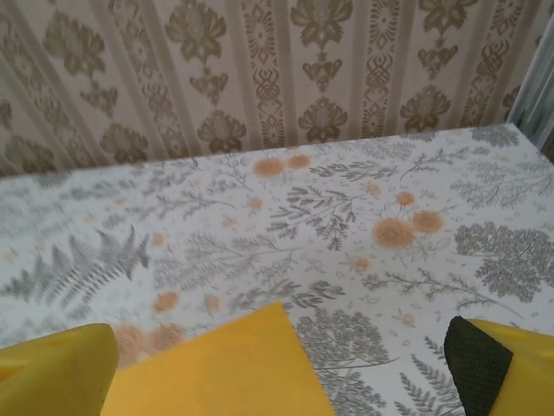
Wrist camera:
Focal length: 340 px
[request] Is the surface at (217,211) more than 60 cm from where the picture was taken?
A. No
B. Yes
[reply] A. No
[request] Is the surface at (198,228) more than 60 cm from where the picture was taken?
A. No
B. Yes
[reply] A. No
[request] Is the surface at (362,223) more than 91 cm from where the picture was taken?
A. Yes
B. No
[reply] B. No
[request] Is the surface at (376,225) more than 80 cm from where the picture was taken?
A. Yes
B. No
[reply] B. No
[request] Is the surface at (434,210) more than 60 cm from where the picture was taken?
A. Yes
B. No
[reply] B. No
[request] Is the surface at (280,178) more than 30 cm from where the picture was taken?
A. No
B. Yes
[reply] B. Yes
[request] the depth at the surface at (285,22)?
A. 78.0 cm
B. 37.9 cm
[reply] B. 37.9 cm
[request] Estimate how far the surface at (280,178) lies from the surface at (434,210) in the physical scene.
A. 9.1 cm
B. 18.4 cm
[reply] B. 18.4 cm
